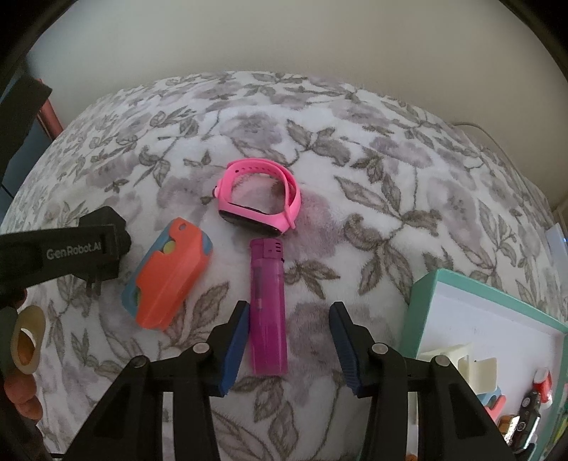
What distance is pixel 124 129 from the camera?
23.0cm

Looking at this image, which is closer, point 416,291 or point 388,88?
point 416,291

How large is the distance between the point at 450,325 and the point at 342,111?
246mm

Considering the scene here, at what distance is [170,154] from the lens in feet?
0.59

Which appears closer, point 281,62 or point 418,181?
point 418,181

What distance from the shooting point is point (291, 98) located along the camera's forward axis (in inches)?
9.15

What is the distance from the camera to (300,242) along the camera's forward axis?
14.5 cm

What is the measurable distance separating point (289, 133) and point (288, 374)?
20.3 centimetres

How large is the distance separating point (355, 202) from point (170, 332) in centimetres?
15.4

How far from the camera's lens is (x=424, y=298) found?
4.05 inches

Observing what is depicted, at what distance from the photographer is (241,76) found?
0.28m

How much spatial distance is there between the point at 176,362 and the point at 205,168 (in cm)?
15.6

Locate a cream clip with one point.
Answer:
(472,369)

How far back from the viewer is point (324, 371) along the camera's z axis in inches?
4.35

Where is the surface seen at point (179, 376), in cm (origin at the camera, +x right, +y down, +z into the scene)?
(-3.6, 4.3, 5.8)

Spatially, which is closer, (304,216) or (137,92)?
(304,216)

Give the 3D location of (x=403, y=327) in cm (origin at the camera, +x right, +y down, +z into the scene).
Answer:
(7.4, 5.0, 12.0)

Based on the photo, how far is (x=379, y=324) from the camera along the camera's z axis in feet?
0.40
